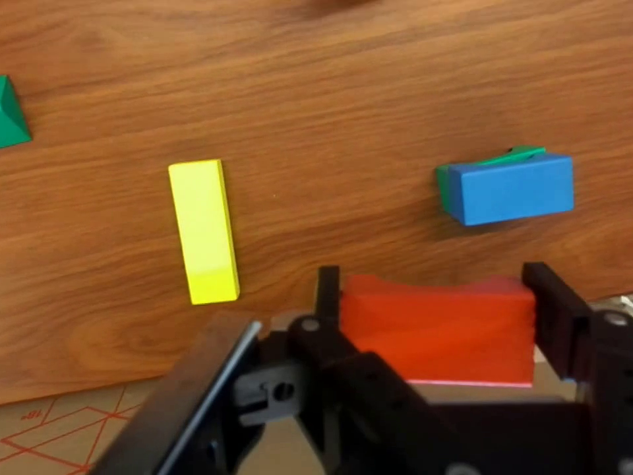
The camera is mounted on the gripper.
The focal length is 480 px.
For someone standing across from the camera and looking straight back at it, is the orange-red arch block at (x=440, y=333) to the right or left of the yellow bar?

Left

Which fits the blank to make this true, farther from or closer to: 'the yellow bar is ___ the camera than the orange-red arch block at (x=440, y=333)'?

Farther from

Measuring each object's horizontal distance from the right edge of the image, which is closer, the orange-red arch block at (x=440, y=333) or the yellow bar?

The orange-red arch block

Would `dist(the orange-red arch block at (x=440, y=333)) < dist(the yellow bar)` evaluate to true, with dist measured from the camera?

Yes

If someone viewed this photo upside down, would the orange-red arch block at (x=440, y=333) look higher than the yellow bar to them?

Yes

